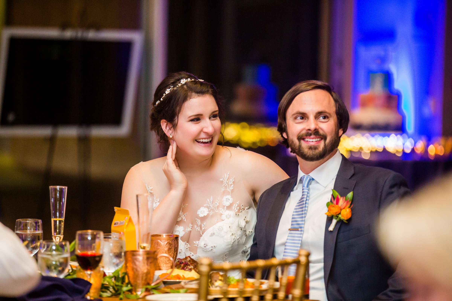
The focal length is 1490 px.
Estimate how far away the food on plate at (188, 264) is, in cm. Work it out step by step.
Opposite edges: (175, 261), (198, 265)
Actual span ~ 5.5 cm
Span in the image = sqrt((198 - 175)**2 + (265 - 261)**2) = 23 px
Depth = focal length * actual span / span in the image = 1490 * 5.5 / 23 = 356.3 cm
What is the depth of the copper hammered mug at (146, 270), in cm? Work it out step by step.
Opposite edges: (126, 267), (174, 267)
Actual span ~ 11.1 cm
Span in the image = 174 - 126 = 48 px
Depth = focal length * actual span / span in the image = 1490 * 11.1 / 48 = 344.6 cm
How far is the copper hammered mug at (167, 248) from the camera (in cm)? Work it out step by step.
Opposite edges: (164, 233), (164, 269)
Actual span ~ 8.7 cm
Span in the image = 269 - 233 = 36 px
Depth = focal length * actual span / span in the image = 1490 * 8.7 / 36 = 360.1 cm
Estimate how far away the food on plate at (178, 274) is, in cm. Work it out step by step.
Opposite edges: (159, 275), (199, 275)
Actual span ~ 9.5 cm
Span in the image = 199 - 159 = 40 px
Depth = focal length * actual span / span in the image = 1490 * 9.5 / 40 = 353.9 cm
